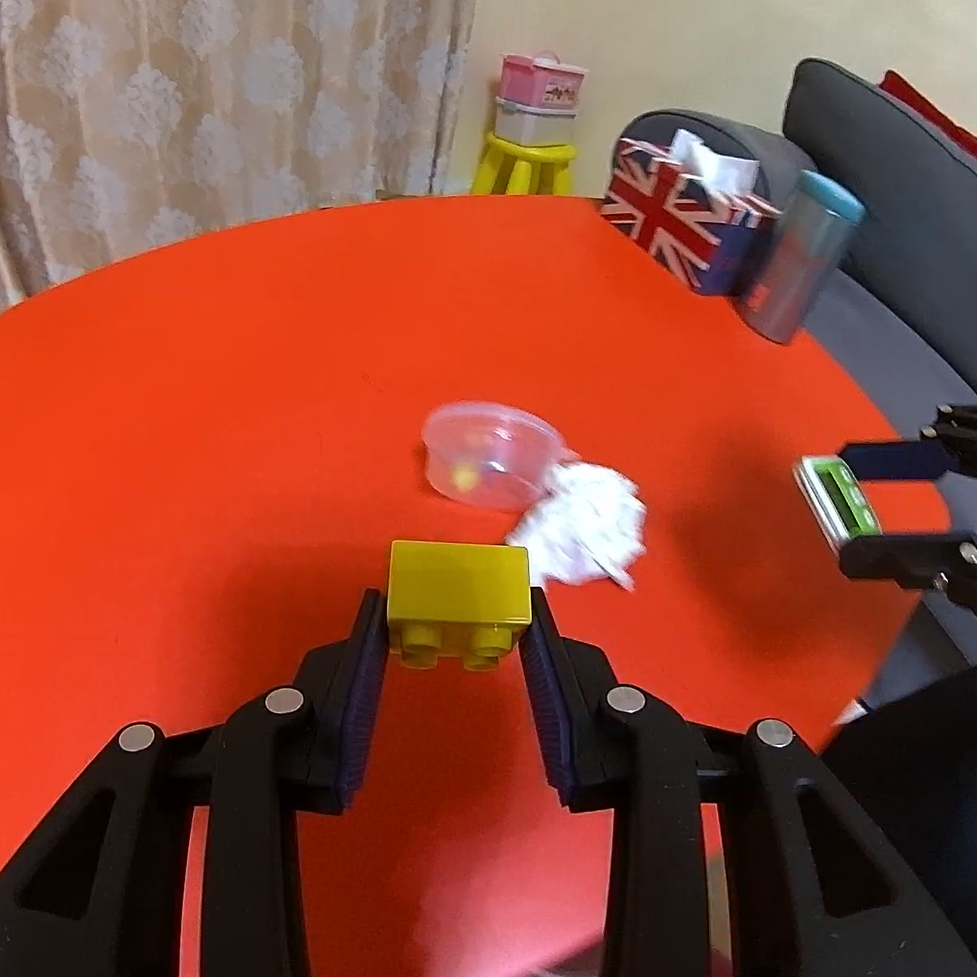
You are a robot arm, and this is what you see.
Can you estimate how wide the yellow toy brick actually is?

Approx. 31 millimetres.

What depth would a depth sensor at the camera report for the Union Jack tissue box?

Approx. 363 millimetres.

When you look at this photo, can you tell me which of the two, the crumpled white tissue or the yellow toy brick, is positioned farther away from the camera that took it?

The crumpled white tissue.

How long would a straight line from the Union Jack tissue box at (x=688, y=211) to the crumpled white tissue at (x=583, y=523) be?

Approx. 340 millimetres.

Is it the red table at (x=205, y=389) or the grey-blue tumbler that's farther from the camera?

The grey-blue tumbler.

